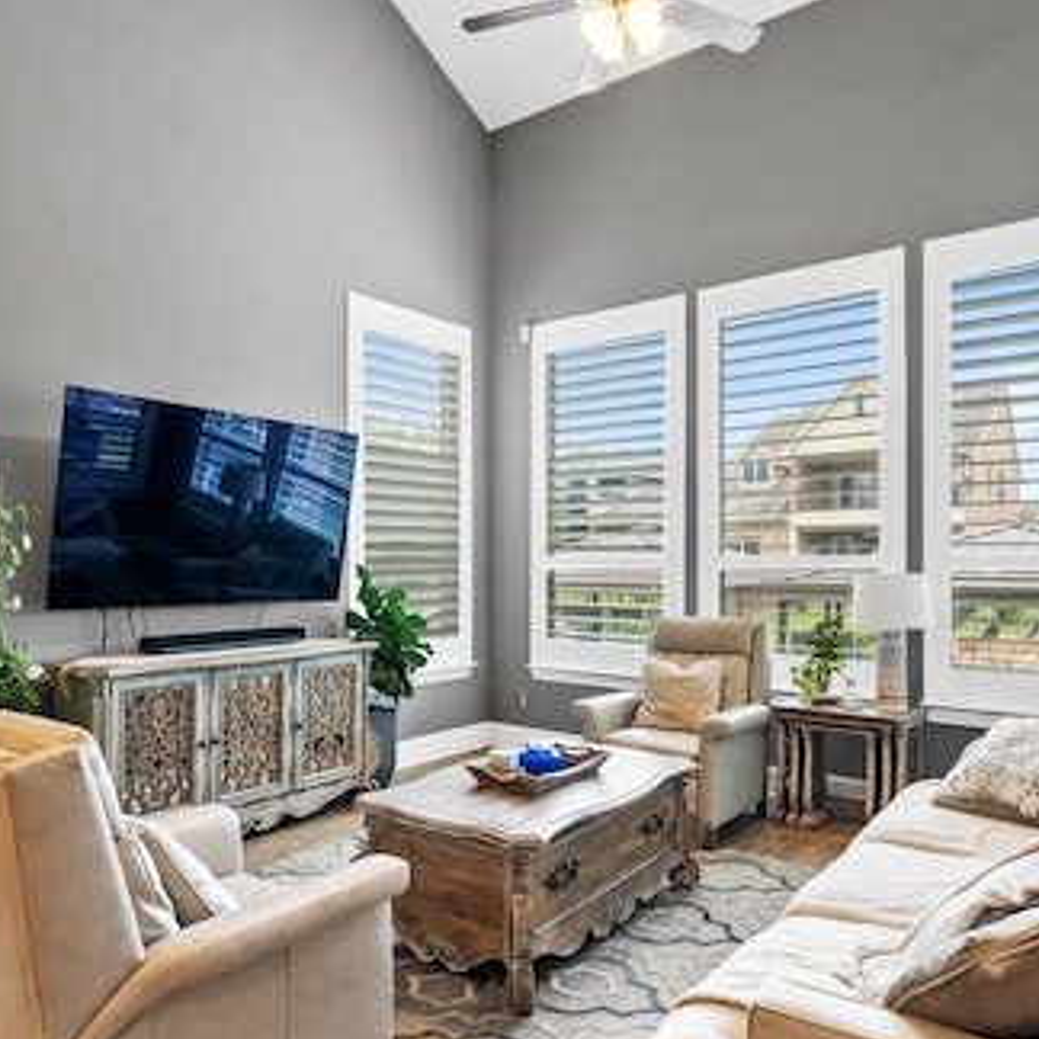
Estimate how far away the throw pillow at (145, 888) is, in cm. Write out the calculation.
Opposite edges: (124, 817), (165, 939)
Actual size ≈ 22.9 cm
Apparent size = √((165 - 124)² + (939 - 817)²) = 129 px
Focal length ≈ 940 px
Depth = focal length × actual size / apparent size = 940 × 22.9 / 129 = 166.9 cm
